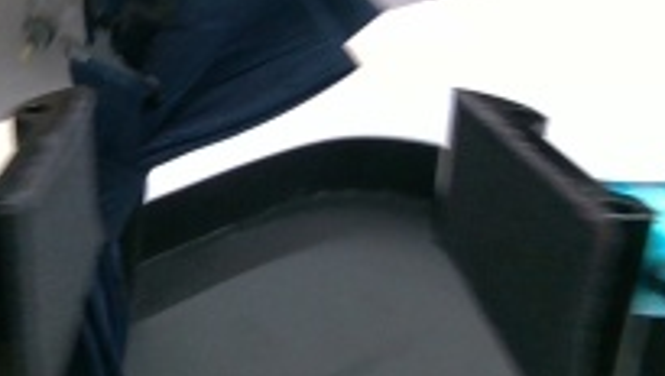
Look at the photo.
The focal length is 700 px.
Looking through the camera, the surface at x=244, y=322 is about 23.8 cm away.
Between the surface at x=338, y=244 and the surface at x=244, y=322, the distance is 5.1 cm.
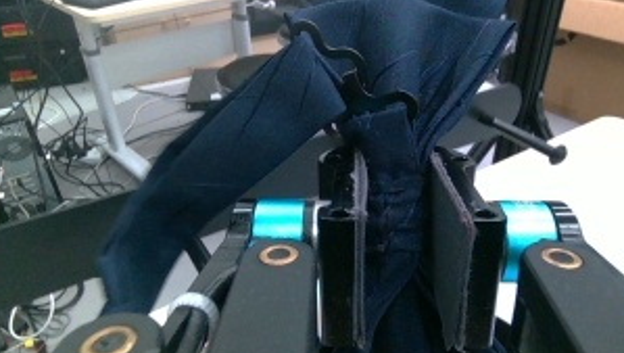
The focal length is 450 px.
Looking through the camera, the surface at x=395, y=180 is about 9.1 cm away.
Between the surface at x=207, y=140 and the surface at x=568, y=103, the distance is 224.3 cm.
